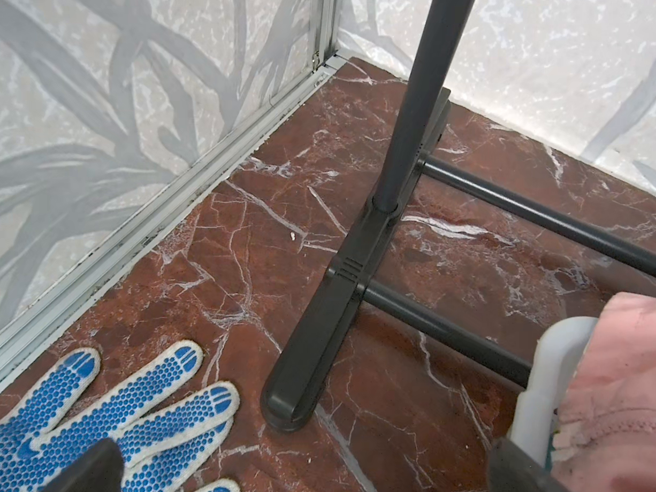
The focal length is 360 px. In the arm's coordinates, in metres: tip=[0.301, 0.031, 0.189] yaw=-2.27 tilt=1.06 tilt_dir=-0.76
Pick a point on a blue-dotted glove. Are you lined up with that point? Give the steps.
Blue-dotted glove: pixel (168, 441)
Going straight down, the gripper lands at: (280, 490)
Offset right in the image ≈ -0.076 m
Offset up in the image ≈ 0.026 m
Image right, in the arm's axes = (cos(yaw), sin(yaw)) = (cos(-2.27), sin(-2.27)) = (-0.644, -0.765)
Image up, in the arm's axes = (-sin(yaw), cos(yaw)) = (0.765, -0.644)
Move = offset right × image right + offset up × image up = -0.076 × (-0.644, -0.765) + 0.026 × (0.765, -0.644) = (0.069, 0.041) m
New position = tip + move = (0.301, 0.031) + (0.069, 0.041) = (0.370, 0.072) m
Length of the move = √(0.069² + 0.041²) = 0.080 m
Lined up (within 0.02 m)? 0.080 ≥ 0.02, so no
